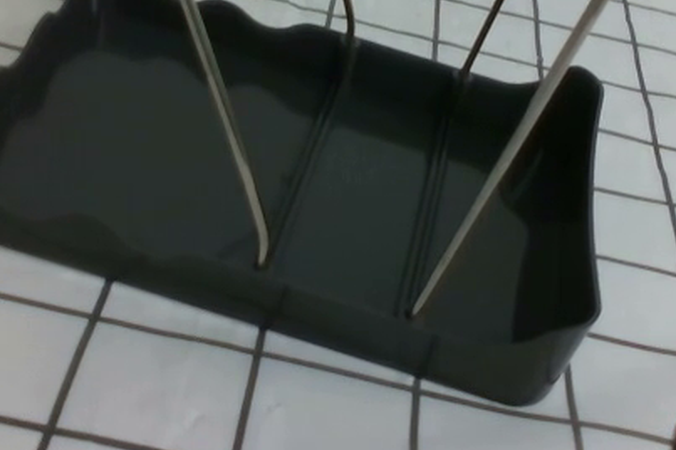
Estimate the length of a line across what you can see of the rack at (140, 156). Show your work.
Real span: about 21.4 cm
Edges: (39, 24), (597, 102)
Span in pixels = sqrt((597 - 39)^2 + (102 - 24)^2) = 563 px
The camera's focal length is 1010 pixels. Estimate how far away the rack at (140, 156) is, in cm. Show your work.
Distance from the camera = focal length * real span / span in pixels = 1010 * 21.4 / 563 = 38.4 cm
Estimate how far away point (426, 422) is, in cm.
30.2
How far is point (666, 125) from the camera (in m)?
0.449
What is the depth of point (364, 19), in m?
0.455
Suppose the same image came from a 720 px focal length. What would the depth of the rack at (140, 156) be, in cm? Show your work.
Distance from the camera = focal length * real span / span in pixels = 720 * 21.4 / 563 = 27.4 cm
